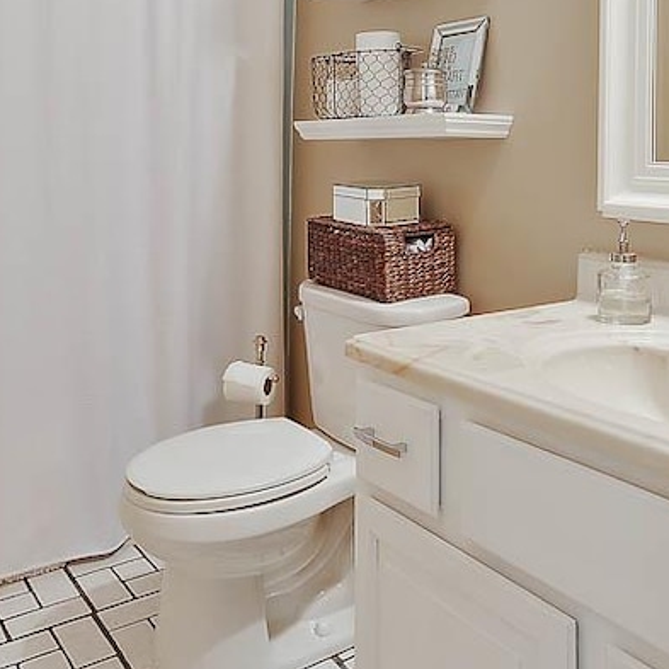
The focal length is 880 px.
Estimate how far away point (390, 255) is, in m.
1.81
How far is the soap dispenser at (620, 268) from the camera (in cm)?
135.3
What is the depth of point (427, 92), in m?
1.77
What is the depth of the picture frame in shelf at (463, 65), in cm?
178.4
